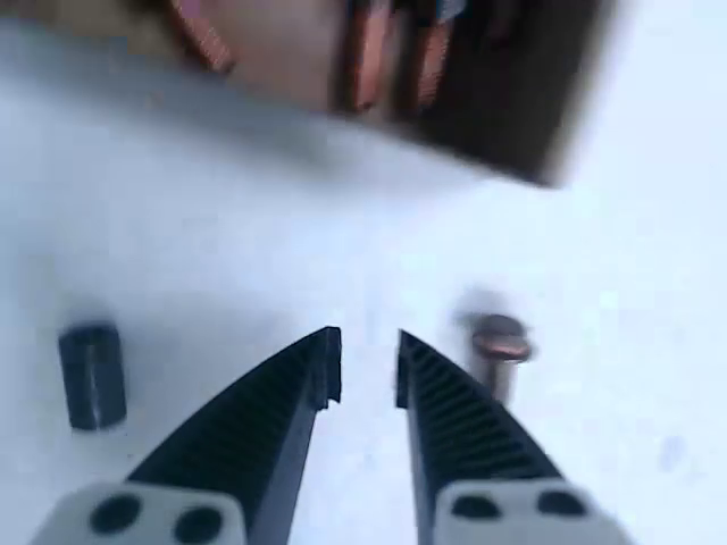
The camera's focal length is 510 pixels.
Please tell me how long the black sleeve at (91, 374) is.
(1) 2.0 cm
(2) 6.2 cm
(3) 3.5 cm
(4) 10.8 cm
3
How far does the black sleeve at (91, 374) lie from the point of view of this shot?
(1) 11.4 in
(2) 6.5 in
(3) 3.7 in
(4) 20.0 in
2
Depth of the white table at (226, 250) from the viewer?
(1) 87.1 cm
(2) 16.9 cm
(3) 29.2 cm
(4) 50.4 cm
2
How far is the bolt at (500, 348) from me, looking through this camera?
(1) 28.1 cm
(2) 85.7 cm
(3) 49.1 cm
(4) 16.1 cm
4
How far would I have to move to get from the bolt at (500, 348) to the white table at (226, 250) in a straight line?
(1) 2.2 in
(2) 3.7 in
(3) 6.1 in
2
